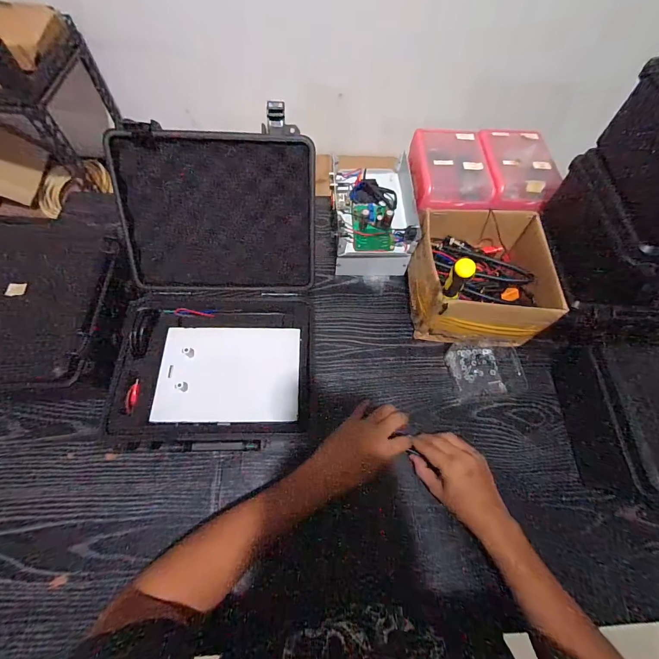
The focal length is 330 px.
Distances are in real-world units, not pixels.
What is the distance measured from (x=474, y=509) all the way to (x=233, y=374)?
0.38 meters

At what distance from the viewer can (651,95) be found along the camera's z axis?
15.94 inches

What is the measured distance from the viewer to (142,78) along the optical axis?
1.09 metres

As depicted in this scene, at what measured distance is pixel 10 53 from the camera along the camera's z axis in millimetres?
687

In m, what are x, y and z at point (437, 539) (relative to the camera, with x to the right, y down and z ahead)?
(0.156, 0.303, 0.470)

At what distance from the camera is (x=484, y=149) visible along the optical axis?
62.4 centimetres

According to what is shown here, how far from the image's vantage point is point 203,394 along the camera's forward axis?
0.47 metres

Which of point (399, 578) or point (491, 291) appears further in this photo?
point (491, 291)

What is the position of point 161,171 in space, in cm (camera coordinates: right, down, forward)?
(-23.5, -22.0, 45.6)

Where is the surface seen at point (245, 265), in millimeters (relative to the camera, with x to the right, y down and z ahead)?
(-133, -101, 517)

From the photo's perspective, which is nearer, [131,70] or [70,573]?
[70,573]

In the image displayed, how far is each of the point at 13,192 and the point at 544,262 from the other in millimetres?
1533

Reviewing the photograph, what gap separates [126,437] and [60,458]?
0.299 feet

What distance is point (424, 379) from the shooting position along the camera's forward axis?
583mm

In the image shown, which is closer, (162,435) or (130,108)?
(162,435)

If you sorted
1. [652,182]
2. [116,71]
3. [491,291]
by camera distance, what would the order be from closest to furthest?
1. [652,182]
2. [491,291]
3. [116,71]

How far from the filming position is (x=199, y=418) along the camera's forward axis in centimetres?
46.4

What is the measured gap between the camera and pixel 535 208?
607mm

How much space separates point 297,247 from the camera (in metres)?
0.51

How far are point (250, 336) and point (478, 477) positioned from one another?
14.93 inches

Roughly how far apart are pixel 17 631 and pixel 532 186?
3.241 feet

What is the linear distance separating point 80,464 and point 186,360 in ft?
0.72

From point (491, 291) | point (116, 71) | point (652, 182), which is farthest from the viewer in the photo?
point (116, 71)
